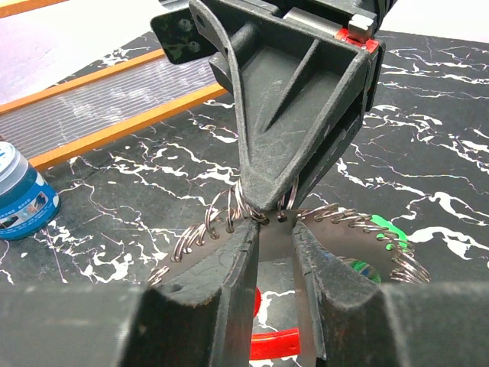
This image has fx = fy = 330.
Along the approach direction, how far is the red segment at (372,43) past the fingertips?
About 0.060 m.
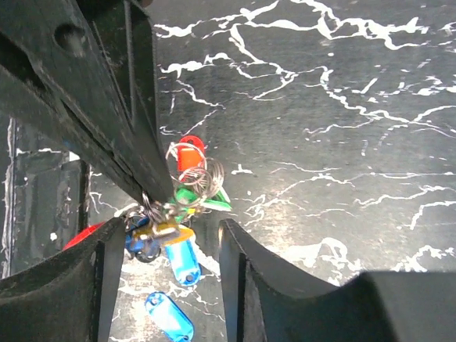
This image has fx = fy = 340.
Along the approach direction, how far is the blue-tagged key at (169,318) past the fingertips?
About 0.012 m.
